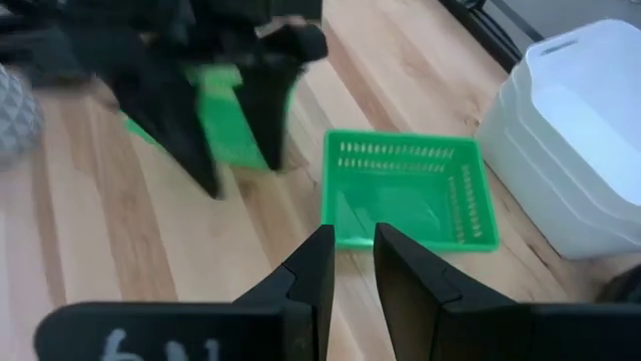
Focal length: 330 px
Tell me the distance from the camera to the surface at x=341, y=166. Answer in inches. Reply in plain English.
About 14.6 in.
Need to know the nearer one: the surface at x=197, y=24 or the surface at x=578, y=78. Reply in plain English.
the surface at x=197, y=24
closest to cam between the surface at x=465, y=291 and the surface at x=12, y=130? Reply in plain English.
The surface at x=465, y=291 is nearer the lens.
